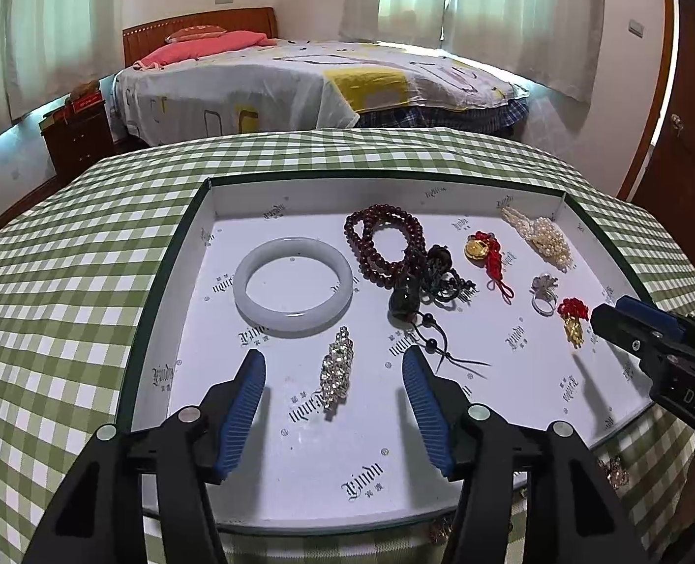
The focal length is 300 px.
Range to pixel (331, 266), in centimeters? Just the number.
18.6

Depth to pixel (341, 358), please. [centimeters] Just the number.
13.9

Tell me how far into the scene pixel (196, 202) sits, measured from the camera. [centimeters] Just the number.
18.1

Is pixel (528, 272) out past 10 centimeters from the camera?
Yes.

